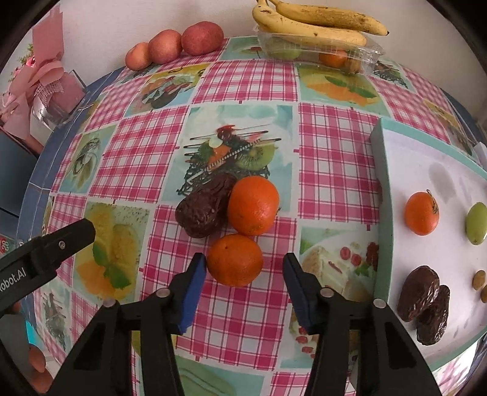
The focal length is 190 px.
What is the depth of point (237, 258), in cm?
10.7
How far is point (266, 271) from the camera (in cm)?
12.7
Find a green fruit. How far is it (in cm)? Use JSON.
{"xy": [257, 157], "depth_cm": 15.7}
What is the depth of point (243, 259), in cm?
10.7
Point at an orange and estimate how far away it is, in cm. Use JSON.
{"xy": [234, 260], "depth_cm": 10.7}
